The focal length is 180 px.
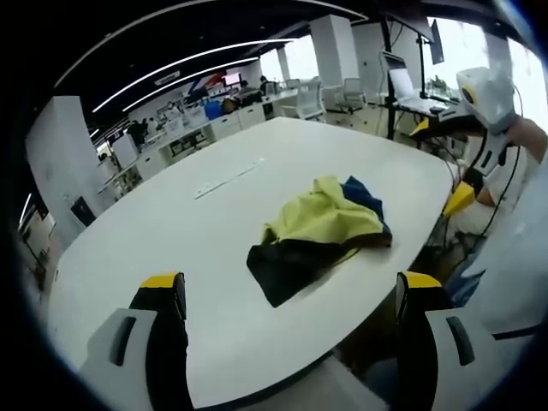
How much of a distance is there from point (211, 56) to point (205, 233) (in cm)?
716.1

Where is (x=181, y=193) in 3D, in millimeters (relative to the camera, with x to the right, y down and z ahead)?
(-421, -22, 636)

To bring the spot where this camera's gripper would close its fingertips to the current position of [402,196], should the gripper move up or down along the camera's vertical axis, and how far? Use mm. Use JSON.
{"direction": "up", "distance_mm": 56}

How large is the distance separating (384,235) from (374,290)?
0.095 meters

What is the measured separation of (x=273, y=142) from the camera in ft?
2.720

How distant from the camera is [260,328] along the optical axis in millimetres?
228

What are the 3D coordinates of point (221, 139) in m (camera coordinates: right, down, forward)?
(-0.901, -0.822, 2.297)

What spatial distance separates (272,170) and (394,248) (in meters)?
0.448

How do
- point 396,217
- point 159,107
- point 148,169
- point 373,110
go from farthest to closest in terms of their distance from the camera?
point 159,107
point 373,110
point 148,169
point 396,217

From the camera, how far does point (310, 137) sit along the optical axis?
2.606 feet

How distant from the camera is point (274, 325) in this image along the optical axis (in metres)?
0.229

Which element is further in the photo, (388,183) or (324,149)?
(324,149)

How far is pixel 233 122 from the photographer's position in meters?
2.269

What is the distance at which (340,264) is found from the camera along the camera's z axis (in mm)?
295

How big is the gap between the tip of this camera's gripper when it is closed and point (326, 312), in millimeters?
175

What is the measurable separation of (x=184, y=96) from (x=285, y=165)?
8.008 meters

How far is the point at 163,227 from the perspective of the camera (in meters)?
0.484

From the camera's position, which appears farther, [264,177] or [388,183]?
[264,177]

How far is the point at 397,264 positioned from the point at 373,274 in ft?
0.166

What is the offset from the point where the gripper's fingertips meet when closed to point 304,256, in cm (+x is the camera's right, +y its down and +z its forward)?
(3.0, 3.9, 14.6)

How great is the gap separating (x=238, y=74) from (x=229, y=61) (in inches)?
96.42

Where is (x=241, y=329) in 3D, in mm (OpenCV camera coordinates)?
(-73, 210, 230)

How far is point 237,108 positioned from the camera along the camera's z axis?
2316 millimetres

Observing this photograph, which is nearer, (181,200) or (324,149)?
(181,200)

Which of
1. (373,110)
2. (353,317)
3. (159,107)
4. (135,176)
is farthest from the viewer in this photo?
(159,107)

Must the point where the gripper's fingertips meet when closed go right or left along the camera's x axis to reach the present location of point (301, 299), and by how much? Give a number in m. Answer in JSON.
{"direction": "right", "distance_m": 0.027}

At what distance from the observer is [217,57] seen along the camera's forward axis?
503.4cm
